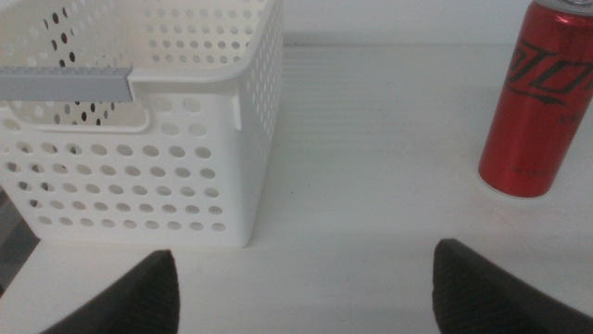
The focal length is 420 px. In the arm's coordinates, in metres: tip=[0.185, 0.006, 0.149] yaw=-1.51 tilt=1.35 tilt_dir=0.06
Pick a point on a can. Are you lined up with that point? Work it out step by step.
Can: at (537, 103)
Spot straight below the gripper: below the picture
Gap right in the picture ~ 0.155 m
Gap up in the picture ~ 0.168 m
Picture right, in the arm's axes = (cos(yaw), sin(yaw)) = (cos(-1.51), sin(-1.51)) = (0.061, -0.998)
Picture up, in the arm's axes = (-sin(yaw), cos(yaw)) = (0.998, 0.061)
Move = gap right * picture right + gap up * picture up = 0.155 * (0.061, -0.998) + 0.168 * (0.998, 0.061) = (0.177, -0.144) m
New position = tip + move = (0.185, 0.006) + (0.177, -0.144) = (0.362, -0.138) m
Length of the move = sqrt(0.177**2 + (-0.144)**2) = 0.228 m
Lined up (within 0.02 m)? 0.228 >= 0.02, so no
